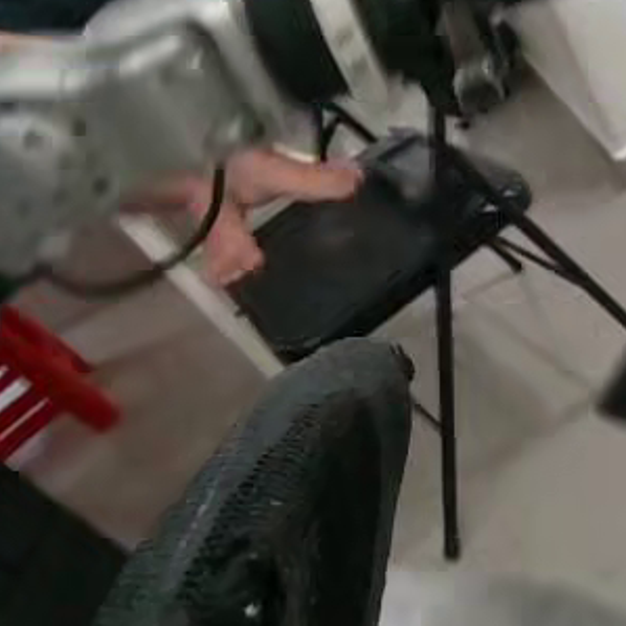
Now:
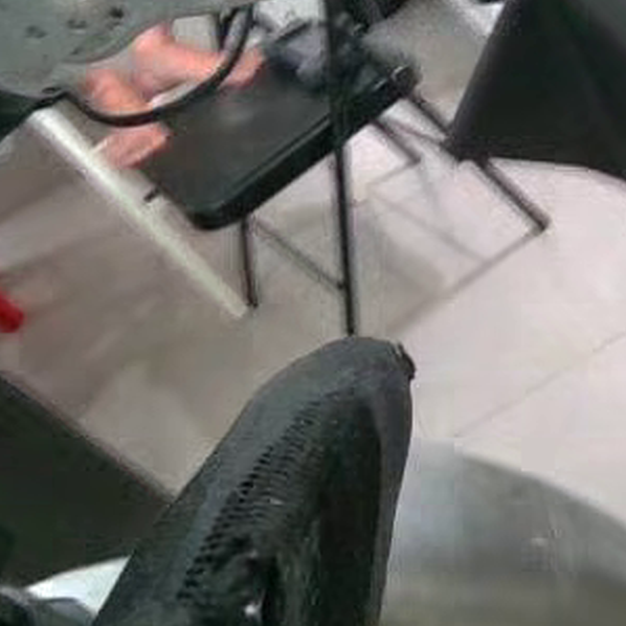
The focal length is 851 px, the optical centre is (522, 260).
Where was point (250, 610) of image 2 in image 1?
on the gripper
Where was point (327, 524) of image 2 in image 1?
on the gripper
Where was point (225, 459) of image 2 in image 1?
on the gripper
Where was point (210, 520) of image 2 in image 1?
on the gripper
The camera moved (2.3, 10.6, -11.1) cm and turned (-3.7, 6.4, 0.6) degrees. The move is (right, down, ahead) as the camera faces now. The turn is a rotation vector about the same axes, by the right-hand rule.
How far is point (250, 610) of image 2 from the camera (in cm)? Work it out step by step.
Same point in image 1: it moves with the camera, so can't triangulate
Estimated depth ≈ 6.0 cm
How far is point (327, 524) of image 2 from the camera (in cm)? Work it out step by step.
Same point in image 1: it moves with the camera, so can't triangulate
Estimated depth ≈ 7.3 cm
